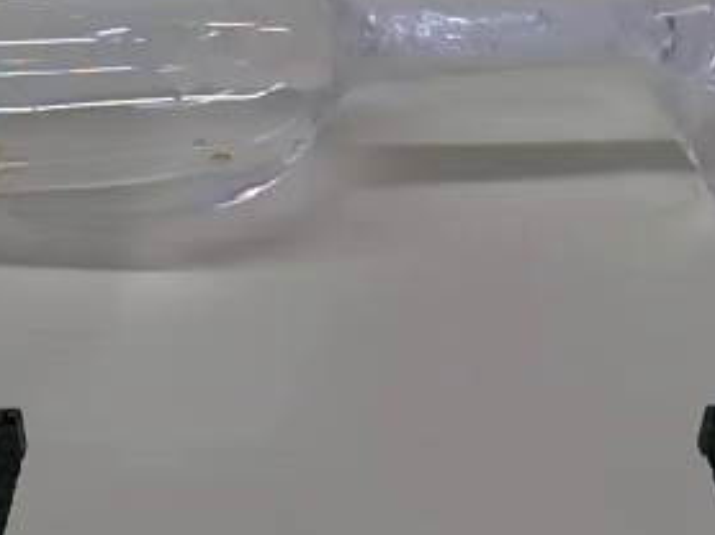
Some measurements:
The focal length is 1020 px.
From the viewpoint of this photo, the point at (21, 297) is 21.8 cm away.
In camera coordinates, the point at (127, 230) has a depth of 23.1 cm.
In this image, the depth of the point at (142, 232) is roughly 23.1 cm.
